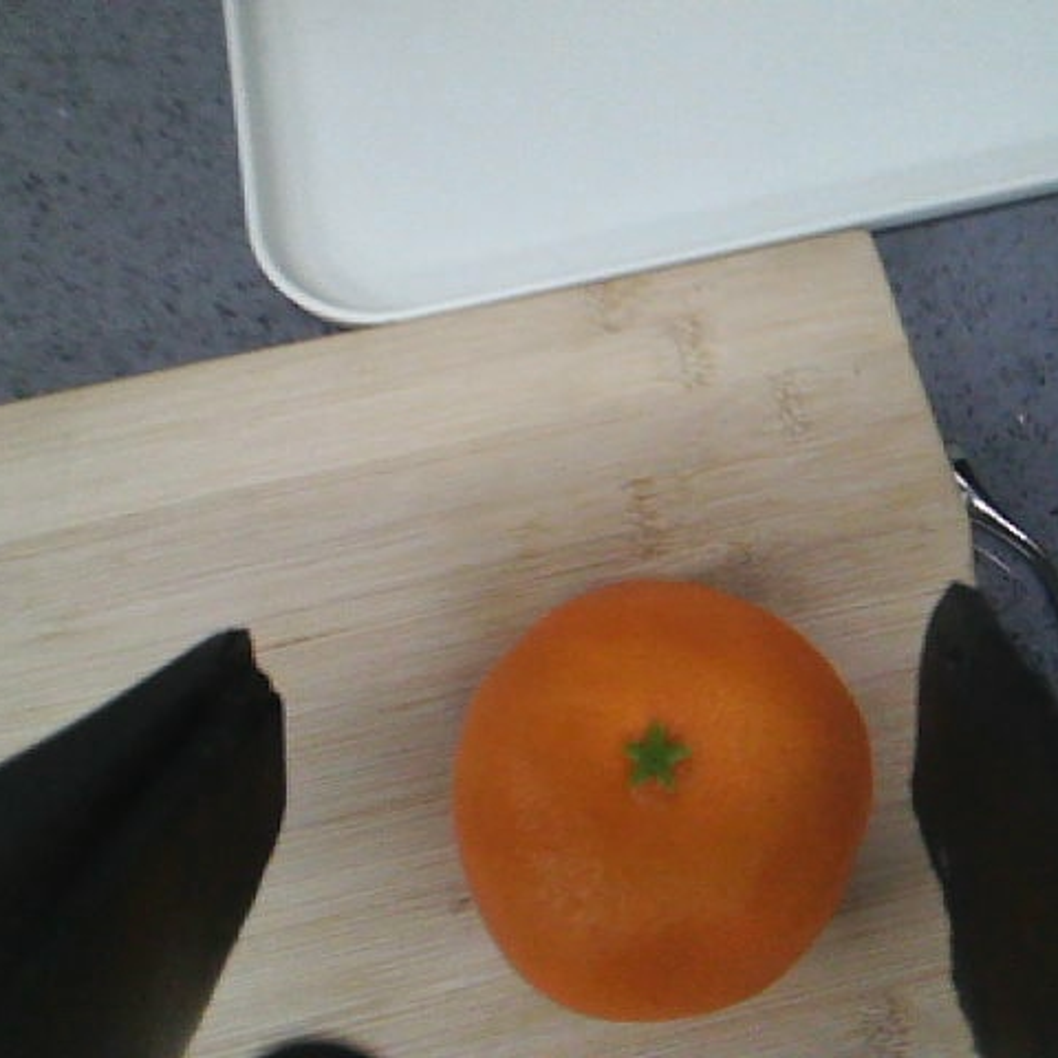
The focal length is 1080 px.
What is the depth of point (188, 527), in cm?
24.6
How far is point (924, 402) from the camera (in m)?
0.251
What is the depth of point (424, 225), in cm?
28.5
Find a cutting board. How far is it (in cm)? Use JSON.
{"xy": [380, 497], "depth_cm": 24.7}
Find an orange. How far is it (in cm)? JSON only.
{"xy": [662, 761], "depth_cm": 17.2}
